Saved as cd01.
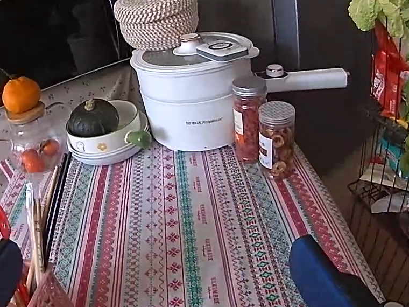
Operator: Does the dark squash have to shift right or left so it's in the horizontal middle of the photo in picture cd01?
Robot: Right.
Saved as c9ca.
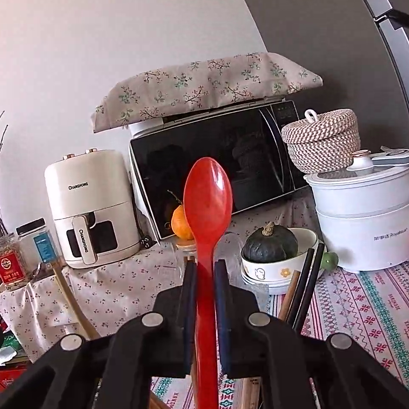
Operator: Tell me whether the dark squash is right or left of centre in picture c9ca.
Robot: Right.
